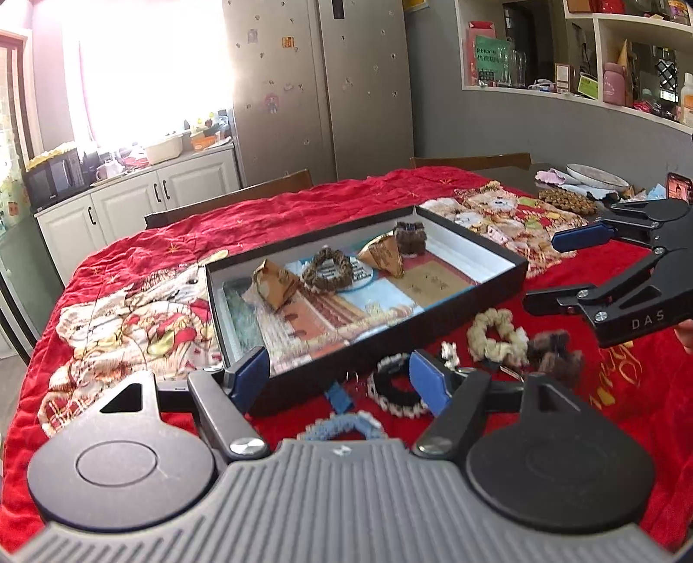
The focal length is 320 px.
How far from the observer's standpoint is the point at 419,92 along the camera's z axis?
60.24 inches

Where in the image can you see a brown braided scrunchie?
(327, 270)

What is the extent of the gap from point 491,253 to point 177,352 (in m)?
0.376

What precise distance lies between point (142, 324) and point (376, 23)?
166.4 centimetres

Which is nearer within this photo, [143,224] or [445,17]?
[445,17]

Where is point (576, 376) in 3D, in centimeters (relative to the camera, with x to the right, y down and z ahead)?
(19.0, 8.2, 20.3)

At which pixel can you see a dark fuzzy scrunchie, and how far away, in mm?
(409, 236), 409 mm

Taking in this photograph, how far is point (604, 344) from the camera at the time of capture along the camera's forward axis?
0.424ft

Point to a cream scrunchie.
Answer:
[494,335]

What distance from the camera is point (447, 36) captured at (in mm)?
1188

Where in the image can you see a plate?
(596, 173)

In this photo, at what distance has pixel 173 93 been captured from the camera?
1.705 meters

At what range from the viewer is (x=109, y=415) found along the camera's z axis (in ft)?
0.197

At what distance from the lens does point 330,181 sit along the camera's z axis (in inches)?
61.96

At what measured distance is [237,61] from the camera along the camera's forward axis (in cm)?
113.8

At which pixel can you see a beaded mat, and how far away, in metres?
(565, 201), 0.596 metres

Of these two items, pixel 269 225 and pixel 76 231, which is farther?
pixel 76 231

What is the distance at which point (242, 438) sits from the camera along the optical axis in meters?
0.063

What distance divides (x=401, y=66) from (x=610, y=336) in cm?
171.8

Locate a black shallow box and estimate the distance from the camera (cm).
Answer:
(517, 262), 33.0 cm

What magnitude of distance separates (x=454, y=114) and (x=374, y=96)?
1.341ft

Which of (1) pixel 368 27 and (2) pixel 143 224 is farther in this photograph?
(2) pixel 143 224

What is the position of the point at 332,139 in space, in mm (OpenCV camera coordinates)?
(-53, -666, 1481)
